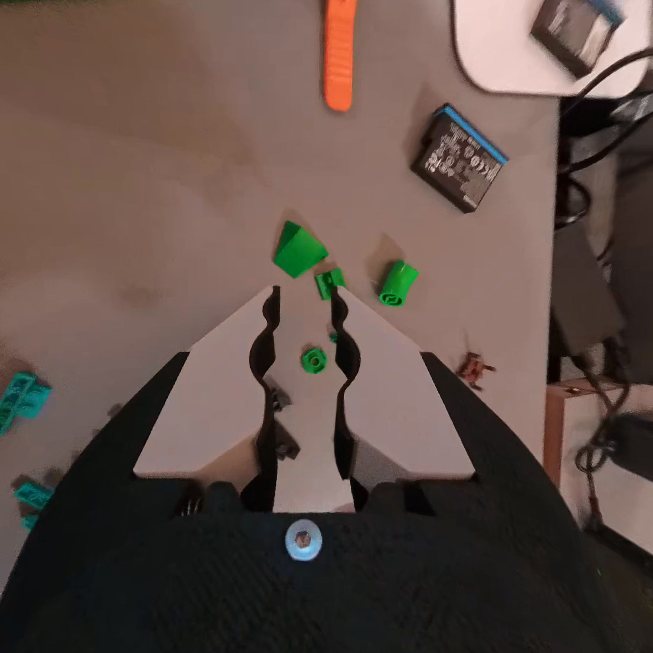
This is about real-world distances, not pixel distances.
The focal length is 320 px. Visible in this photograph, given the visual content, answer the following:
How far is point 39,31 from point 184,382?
0.183 meters

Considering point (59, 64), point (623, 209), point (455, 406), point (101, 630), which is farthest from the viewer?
point (623, 209)

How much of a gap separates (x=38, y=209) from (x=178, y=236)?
63 millimetres

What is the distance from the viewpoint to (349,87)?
179 mm

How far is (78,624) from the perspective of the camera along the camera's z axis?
1.61 inches

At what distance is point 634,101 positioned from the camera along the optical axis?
203mm

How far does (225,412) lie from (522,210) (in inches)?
9.91

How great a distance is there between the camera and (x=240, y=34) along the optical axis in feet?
0.531

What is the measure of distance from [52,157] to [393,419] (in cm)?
19.0

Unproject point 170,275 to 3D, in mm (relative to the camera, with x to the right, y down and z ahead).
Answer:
(-84, -28, 166)

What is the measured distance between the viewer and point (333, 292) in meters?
0.127

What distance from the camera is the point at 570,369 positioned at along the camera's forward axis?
0.314m

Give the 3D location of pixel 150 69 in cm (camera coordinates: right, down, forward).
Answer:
(-8.8, -12.8, 15.1)

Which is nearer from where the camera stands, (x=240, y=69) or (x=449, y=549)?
(x=449, y=549)

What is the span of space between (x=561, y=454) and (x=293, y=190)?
30.0 centimetres

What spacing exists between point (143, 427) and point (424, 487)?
6.1 cm

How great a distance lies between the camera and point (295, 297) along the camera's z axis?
19.1cm

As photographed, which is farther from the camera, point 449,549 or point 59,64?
point 59,64

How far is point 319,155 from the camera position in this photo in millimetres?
184

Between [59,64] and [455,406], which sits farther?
[59,64]

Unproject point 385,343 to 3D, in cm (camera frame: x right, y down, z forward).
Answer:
(1.8, 0.5, 10.0)

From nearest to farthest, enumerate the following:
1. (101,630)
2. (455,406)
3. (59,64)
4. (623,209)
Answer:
(101,630)
(455,406)
(59,64)
(623,209)

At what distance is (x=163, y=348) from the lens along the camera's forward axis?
170 millimetres
